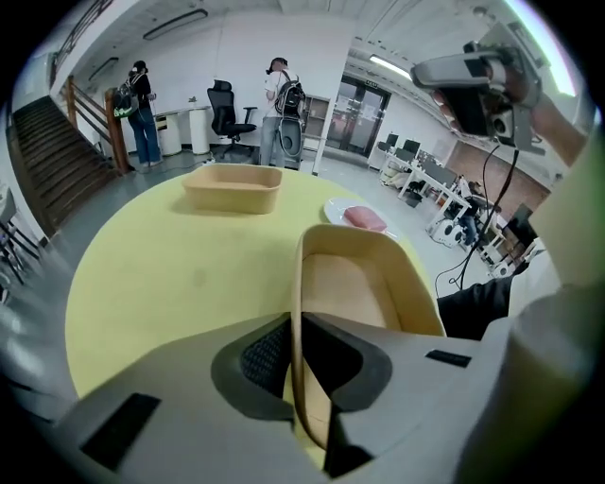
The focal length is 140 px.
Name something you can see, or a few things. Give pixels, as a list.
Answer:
- black office chair [227, 110]

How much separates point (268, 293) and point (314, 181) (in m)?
0.333

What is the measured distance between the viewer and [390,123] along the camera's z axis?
3.198 m

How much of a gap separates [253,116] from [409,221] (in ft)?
9.859

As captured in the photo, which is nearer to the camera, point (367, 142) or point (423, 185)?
point (423, 185)

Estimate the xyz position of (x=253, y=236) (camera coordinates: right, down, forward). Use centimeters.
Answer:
(-6.1, -0.7, 18.9)

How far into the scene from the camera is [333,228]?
15.3 cm

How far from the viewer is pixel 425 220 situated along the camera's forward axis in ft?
7.063

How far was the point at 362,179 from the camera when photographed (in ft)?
9.797

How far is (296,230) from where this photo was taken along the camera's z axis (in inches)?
8.39

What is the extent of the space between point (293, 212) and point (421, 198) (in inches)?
135.36

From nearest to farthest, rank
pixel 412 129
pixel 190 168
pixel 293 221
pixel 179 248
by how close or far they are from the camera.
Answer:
pixel 179 248 → pixel 293 221 → pixel 190 168 → pixel 412 129

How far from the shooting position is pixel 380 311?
145mm

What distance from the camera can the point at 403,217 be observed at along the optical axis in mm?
2009

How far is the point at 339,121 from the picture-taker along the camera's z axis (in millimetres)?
3540

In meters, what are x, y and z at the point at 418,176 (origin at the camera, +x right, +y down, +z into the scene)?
(2.628, -1.445, 2.433)

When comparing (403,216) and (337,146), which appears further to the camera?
(337,146)

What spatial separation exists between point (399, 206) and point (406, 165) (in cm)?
94.4
